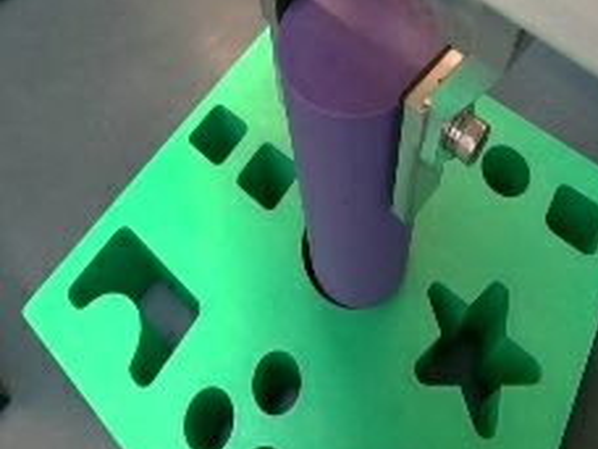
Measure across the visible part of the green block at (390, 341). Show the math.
True span ~ 24.9 cm
Opposite edges: (83, 242), (572, 401)
Span in pixels = sqrt((572 - 83)**2 + (401 - 242)**2) = 514 px
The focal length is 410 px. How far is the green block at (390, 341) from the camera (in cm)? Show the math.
Depth = focal length * true span / span in pixels = 410 * 24.9 / 514 = 19.9 cm
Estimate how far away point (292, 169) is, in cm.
24.2
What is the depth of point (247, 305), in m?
0.20
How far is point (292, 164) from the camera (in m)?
0.24
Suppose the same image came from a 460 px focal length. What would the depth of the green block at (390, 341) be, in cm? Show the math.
Depth = focal length * true span / span in pixels = 460 * 24.9 / 514 = 22.3 cm
